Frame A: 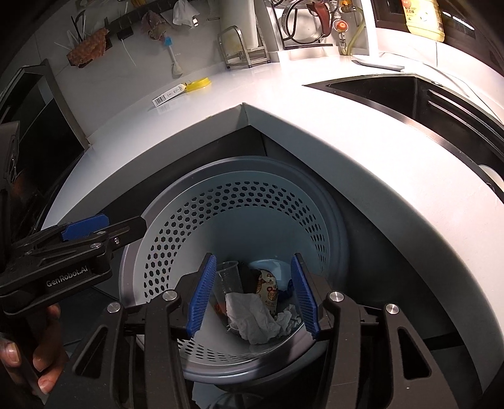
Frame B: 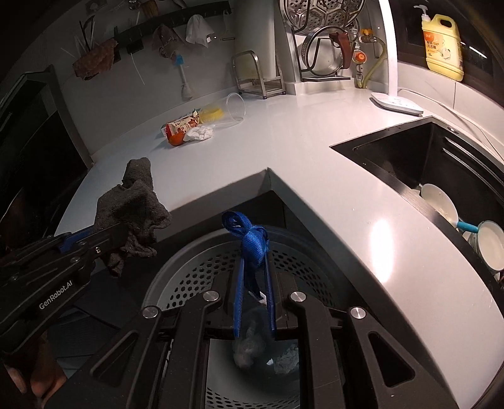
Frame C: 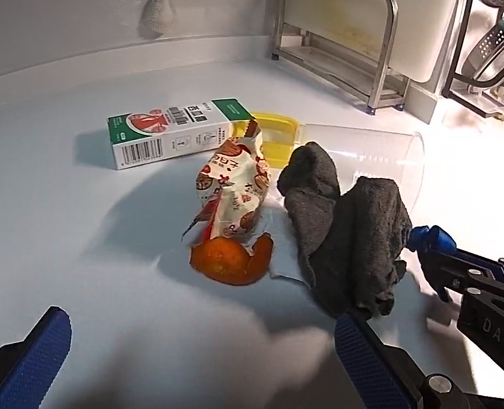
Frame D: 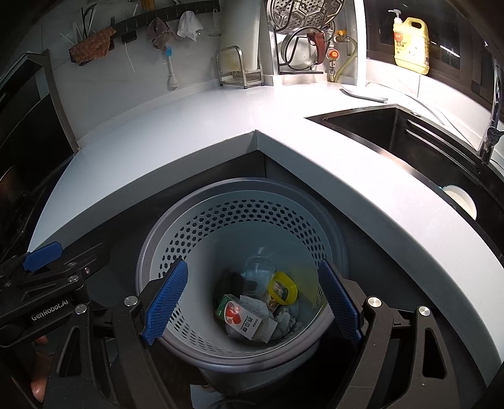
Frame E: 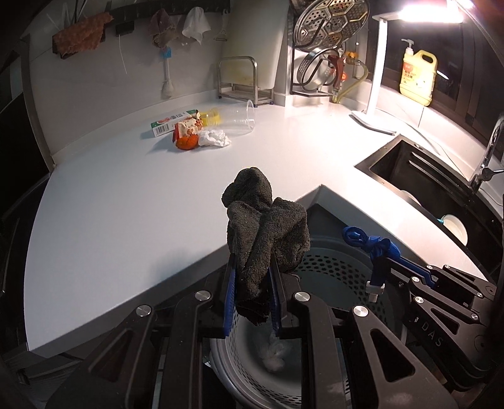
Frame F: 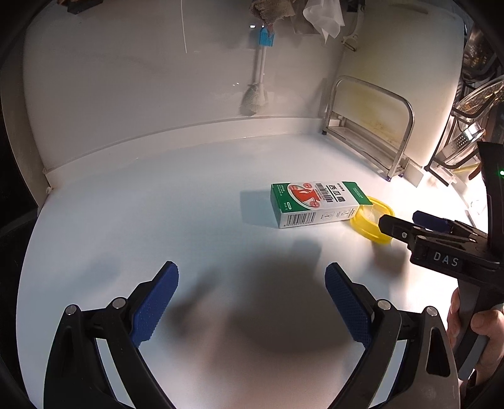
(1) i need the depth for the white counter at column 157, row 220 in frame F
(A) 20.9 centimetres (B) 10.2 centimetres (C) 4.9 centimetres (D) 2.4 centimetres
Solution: A
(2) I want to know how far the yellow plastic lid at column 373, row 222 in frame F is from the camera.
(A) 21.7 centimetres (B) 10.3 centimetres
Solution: A
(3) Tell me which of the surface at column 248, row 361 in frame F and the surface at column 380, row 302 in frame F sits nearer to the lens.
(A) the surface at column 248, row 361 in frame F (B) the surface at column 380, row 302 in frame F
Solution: B
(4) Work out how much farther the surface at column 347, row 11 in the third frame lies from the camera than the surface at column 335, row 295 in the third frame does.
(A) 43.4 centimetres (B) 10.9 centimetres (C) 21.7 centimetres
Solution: C
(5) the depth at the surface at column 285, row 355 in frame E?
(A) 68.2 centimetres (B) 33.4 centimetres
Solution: B
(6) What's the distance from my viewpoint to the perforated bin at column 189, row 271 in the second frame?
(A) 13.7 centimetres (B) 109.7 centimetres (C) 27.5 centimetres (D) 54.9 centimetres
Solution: C
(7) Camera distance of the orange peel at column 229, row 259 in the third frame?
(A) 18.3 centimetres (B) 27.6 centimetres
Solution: A
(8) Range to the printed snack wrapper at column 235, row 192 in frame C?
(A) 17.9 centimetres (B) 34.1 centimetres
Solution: A
